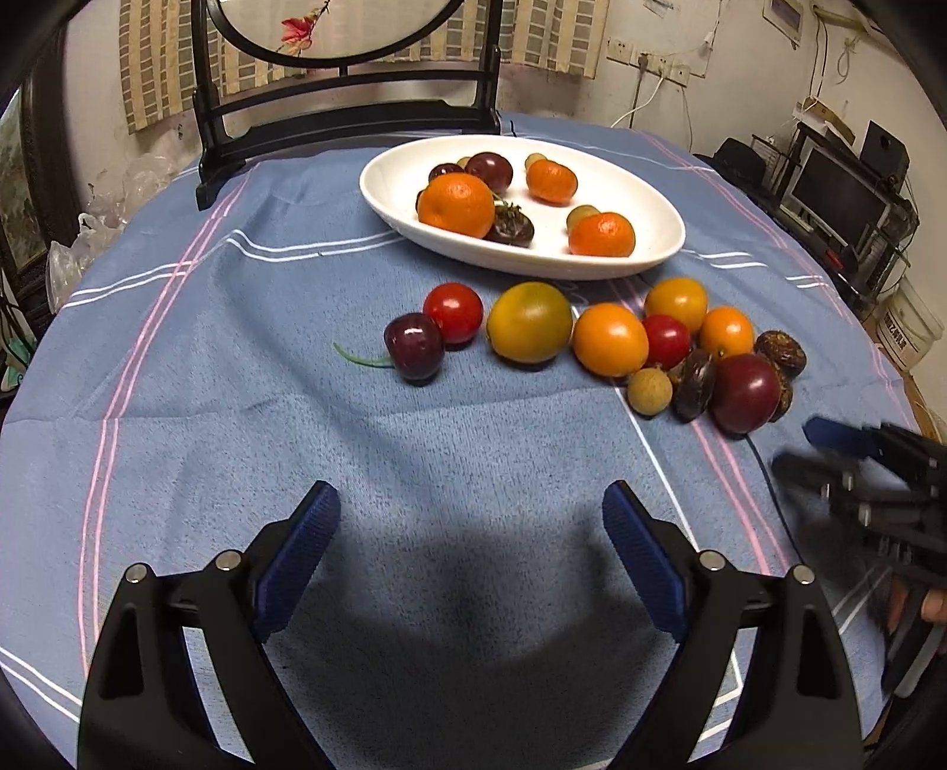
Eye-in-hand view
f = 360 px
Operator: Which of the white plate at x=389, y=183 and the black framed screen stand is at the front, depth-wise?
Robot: the white plate
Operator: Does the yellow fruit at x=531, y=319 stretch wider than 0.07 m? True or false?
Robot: false
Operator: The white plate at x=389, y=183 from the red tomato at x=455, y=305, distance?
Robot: 0.167 m
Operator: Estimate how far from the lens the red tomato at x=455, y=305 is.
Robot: 0.163 m
